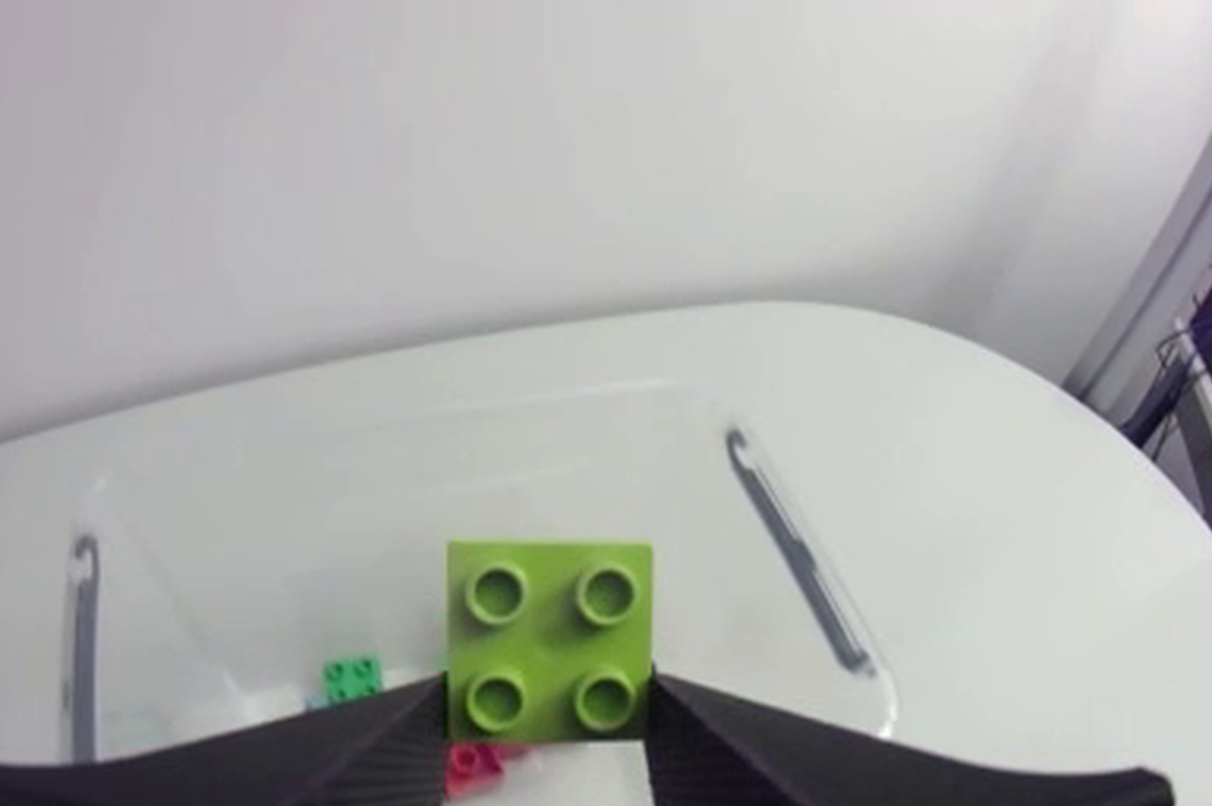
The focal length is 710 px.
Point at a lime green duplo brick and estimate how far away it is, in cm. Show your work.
Location: (552, 599)
Edges: (448, 642), (650, 642)
Span in pixels = 650 - 448 = 202 px
Actual span ≈ 2.9 cm
Distance = focal length * actual span / span in pixels = 710 * 2.9 / 202 = 10.2 cm
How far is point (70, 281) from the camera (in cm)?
41.2
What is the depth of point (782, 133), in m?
0.541
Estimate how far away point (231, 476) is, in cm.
25.3
